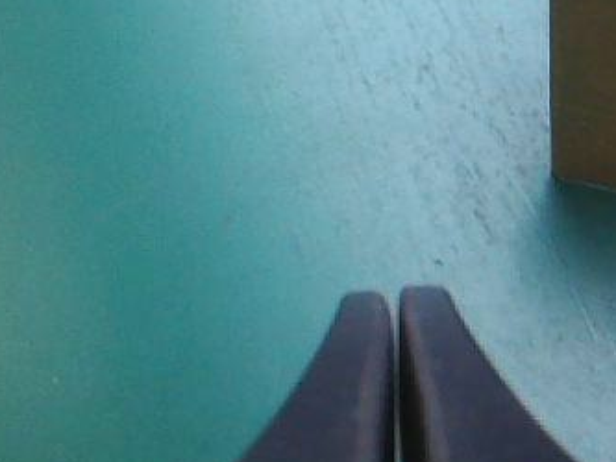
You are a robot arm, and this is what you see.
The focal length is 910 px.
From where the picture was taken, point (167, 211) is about 40.3 cm away.
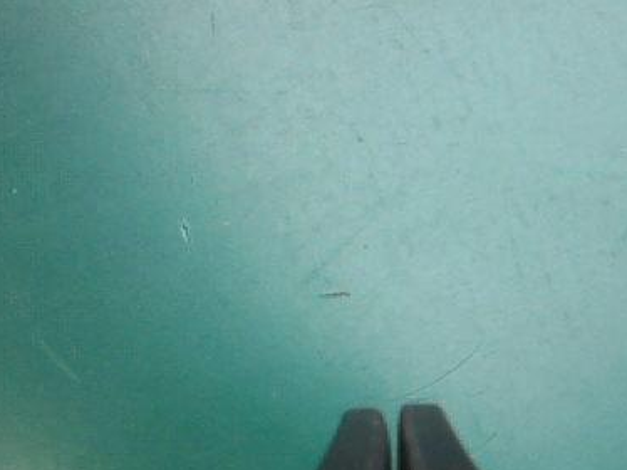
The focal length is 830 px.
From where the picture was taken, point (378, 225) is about 26.6 cm away.
